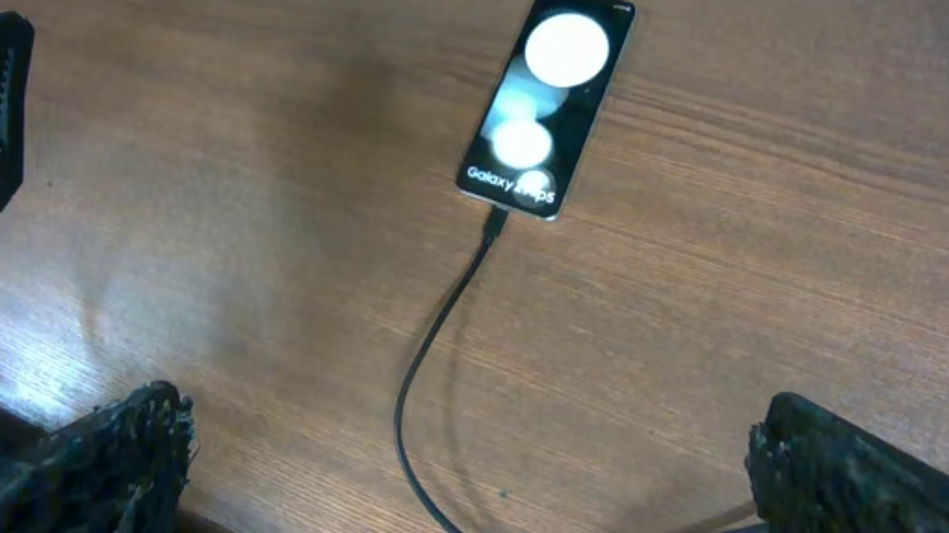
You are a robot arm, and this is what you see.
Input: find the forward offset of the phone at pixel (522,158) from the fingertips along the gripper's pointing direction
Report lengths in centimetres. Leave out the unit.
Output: 30.0
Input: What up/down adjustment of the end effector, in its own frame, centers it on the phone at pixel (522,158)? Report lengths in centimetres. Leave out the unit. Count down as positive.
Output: 7.1
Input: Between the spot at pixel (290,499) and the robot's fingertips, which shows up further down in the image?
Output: the spot at pixel (290,499)
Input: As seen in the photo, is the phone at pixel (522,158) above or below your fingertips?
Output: above
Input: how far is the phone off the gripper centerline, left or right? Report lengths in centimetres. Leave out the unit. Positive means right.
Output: 2.8
